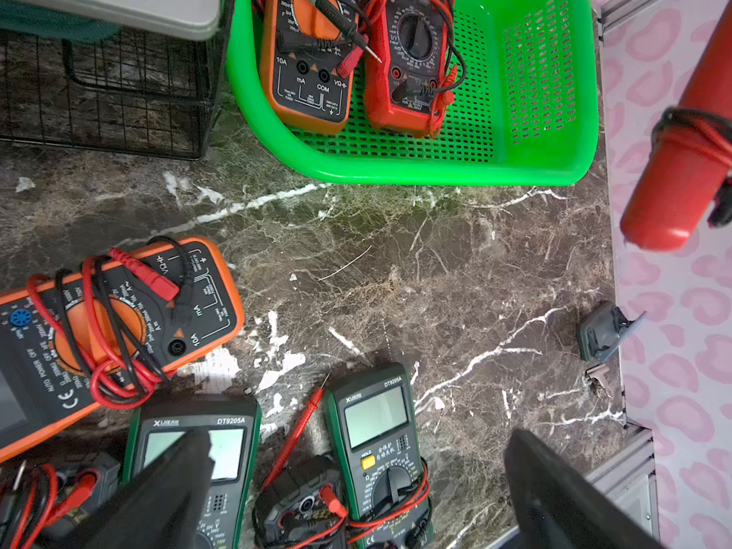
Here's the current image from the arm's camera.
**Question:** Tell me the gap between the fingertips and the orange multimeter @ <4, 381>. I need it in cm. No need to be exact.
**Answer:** 21 centimetres

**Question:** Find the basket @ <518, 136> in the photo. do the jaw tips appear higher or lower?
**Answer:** lower

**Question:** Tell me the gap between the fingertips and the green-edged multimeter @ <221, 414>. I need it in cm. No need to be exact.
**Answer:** 18 centimetres

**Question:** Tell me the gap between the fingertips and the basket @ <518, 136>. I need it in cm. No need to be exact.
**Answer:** 41 centimetres

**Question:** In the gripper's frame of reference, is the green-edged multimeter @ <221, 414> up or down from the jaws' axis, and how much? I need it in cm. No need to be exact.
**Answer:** 11 centimetres down

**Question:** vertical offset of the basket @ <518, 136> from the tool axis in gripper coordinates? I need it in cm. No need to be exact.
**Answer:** 5 centimetres up

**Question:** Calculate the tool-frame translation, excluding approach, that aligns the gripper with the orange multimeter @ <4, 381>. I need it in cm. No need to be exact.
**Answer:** 19 centimetres left; 4 centimetres down

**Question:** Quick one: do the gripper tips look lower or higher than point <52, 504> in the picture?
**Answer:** higher

